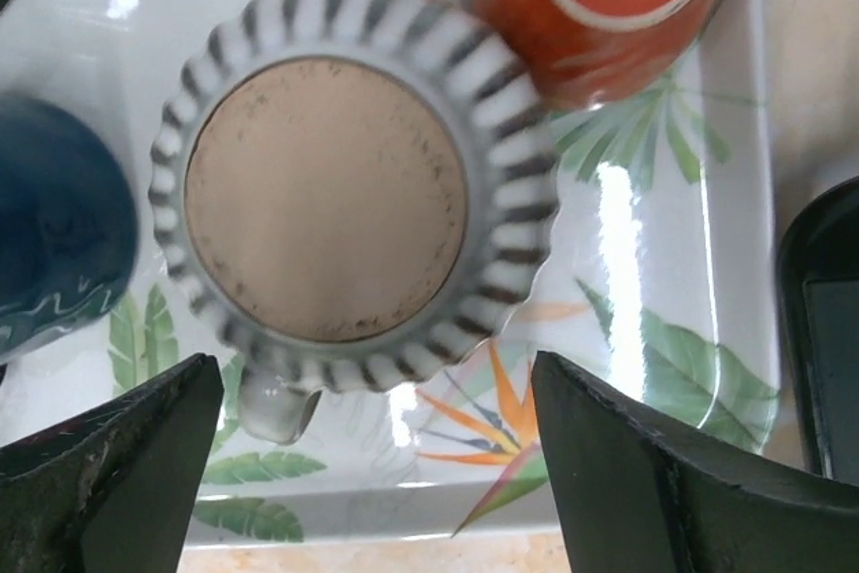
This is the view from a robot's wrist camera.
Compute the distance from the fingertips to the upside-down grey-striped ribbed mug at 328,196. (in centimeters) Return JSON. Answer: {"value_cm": 4.9}
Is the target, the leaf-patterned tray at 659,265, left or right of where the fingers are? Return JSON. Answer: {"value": "right"}
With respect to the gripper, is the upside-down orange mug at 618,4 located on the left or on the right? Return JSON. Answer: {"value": "right"}
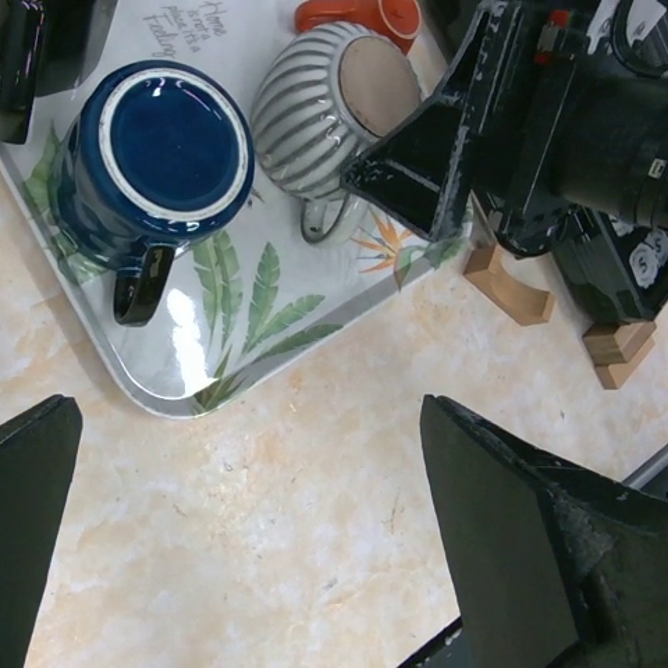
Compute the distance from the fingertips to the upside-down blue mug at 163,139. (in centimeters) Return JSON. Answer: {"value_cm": 16.5}
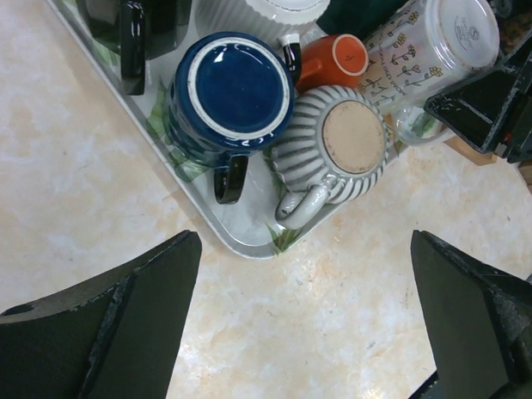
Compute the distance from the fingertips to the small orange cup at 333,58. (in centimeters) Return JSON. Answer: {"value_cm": 21.8}
